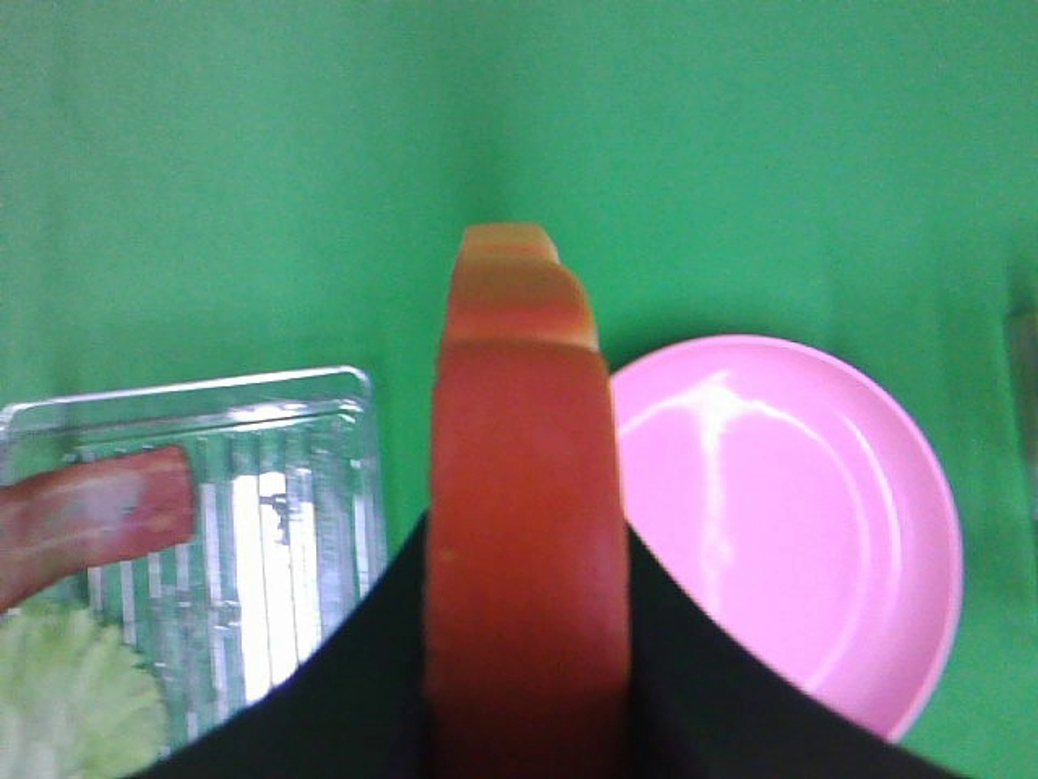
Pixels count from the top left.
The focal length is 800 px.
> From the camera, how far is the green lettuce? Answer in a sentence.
From the look of it, the green lettuce is 31 centimetres from the camera.
